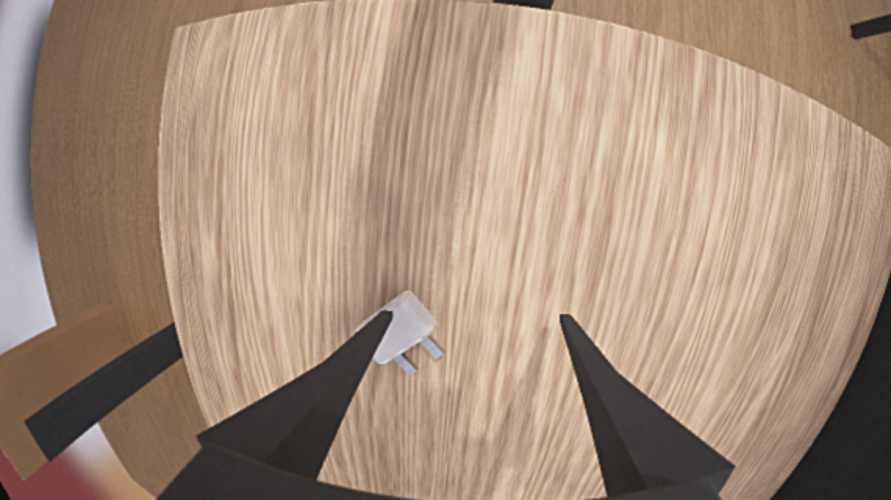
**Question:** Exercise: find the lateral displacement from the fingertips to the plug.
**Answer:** 3.9 cm to the left.

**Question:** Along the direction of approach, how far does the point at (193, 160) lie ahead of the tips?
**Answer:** Approx. 2.3 cm.

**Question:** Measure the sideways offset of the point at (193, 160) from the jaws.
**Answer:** 20.7 cm to the left.

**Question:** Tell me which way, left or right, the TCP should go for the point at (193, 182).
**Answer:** Left.

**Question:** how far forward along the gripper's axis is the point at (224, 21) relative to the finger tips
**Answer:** Approx. 2.3 cm.

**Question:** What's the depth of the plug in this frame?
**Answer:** Approx. 17.8 cm.

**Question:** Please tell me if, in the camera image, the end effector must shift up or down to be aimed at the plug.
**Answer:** Down.

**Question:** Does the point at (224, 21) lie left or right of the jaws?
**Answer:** Left.

